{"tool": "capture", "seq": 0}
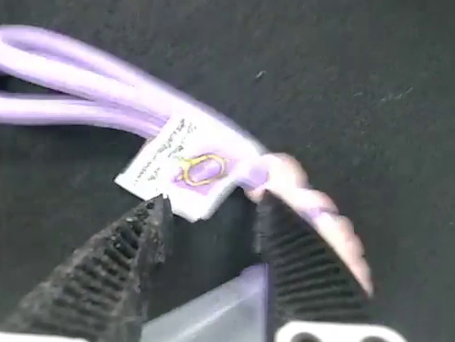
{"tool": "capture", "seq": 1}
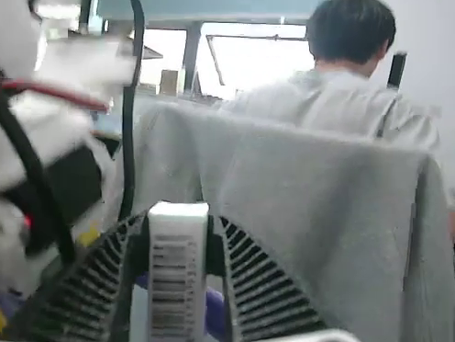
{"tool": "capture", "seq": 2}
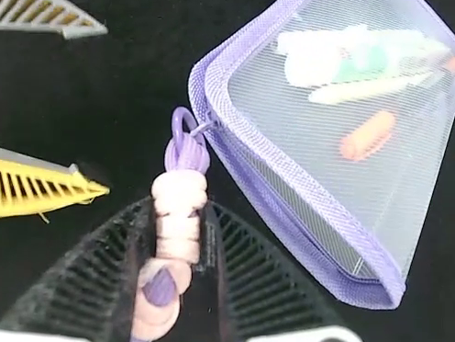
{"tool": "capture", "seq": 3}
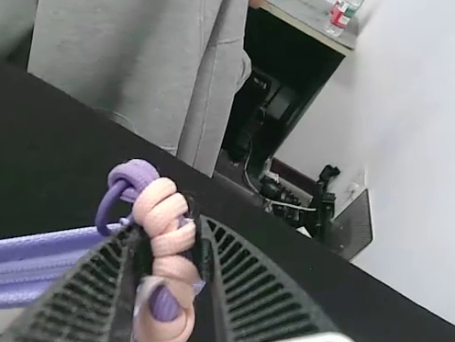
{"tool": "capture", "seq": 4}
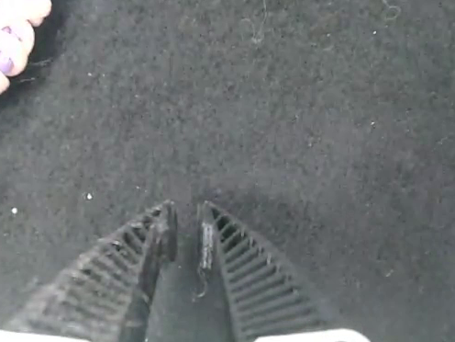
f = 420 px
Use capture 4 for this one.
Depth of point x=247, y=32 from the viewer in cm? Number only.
15.5
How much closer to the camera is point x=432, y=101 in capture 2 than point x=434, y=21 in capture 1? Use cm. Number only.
140.1
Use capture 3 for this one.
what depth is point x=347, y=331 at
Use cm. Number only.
41.8
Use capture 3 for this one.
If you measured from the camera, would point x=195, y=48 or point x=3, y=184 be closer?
point x=3, y=184
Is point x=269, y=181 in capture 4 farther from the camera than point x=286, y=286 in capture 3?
Yes.
